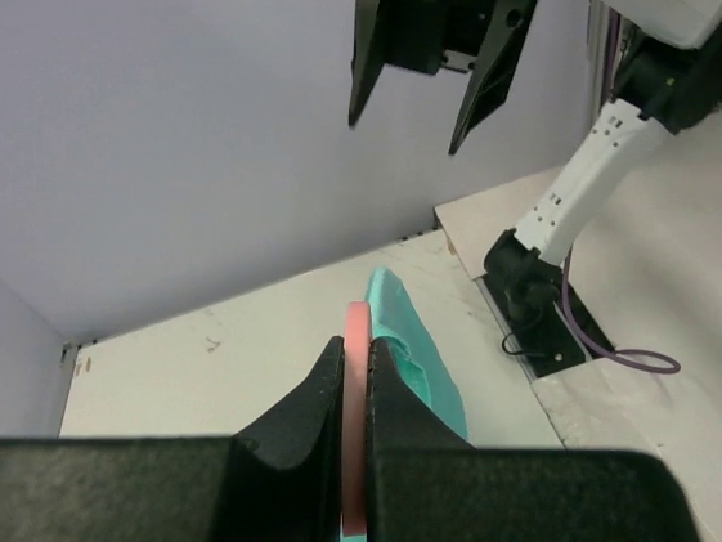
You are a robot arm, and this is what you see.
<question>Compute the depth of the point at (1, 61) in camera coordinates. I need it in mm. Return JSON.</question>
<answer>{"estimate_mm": 650}</answer>
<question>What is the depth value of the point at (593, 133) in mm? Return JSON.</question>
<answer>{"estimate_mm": 553}</answer>
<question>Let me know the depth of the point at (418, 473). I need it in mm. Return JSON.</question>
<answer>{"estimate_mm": 33}</answer>
